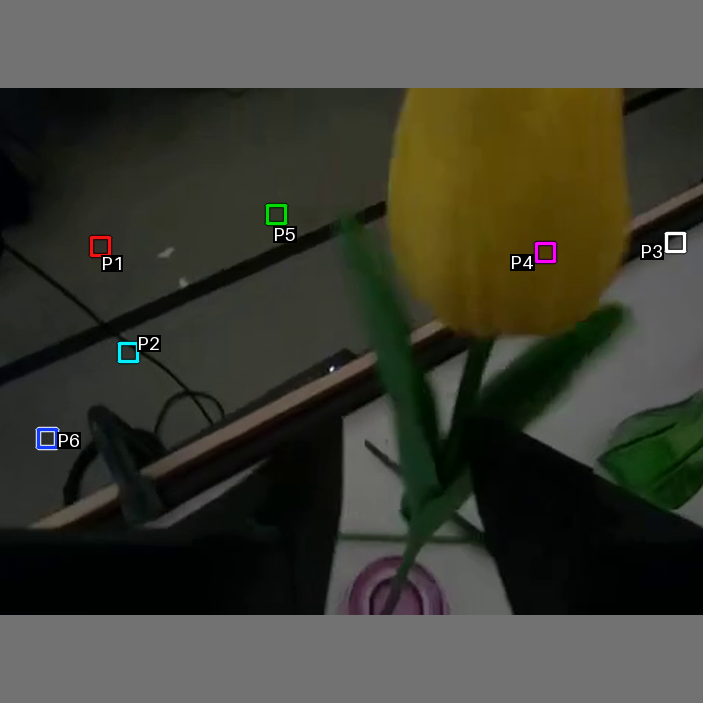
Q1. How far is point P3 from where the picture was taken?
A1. 0.46m

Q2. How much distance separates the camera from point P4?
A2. 0.08m

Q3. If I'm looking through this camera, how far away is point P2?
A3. 1.59m

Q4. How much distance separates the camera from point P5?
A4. 1.86m

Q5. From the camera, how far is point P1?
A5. 1.85m

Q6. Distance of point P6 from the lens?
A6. 1.44m

